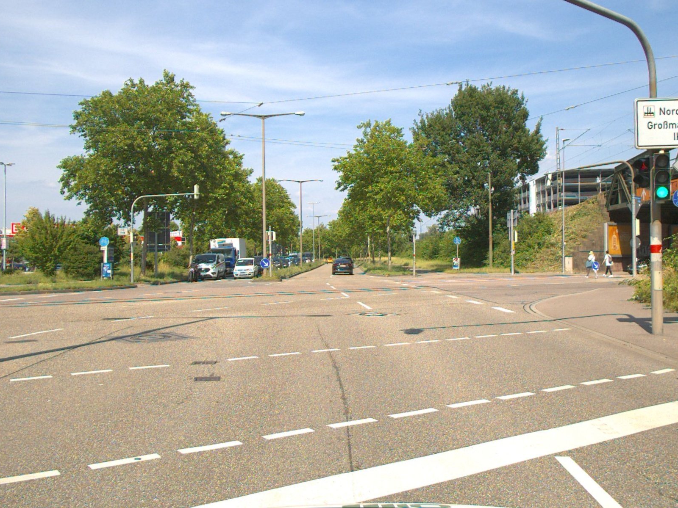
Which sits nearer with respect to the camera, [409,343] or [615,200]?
[409,343]

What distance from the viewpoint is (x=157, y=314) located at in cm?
1729

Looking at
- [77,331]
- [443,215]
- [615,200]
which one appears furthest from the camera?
[443,215]

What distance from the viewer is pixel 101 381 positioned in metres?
8.14

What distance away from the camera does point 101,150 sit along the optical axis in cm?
4442

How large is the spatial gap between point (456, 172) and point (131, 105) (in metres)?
34.4

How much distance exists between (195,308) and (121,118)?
30.6 metres

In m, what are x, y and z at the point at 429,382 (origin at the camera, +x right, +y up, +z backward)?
(1.07, -1.44, -8.05)

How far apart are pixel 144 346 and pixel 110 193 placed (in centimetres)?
3611

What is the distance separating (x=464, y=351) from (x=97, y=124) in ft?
133

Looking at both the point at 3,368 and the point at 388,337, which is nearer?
the point at 3,368

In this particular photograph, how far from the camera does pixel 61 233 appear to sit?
2042 inches

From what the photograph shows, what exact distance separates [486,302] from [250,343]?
1101 centimetres

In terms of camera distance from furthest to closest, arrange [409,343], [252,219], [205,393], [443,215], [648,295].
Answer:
[252,219] > [443,215] > [648,295] > [409,343] > [205,393]

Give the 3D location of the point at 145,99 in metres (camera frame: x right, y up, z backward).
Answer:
(-12.80, 9.79, -45.73)

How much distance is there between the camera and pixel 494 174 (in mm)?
66399

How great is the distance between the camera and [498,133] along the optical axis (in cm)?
6327

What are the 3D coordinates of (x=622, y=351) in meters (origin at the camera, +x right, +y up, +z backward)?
(4.34, -1.43, -10.36)

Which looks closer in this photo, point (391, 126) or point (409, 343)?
point (409, 343)

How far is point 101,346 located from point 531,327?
803 cm

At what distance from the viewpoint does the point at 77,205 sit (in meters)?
46.5

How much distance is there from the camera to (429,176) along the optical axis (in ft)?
192

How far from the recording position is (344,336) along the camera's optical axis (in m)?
12.3
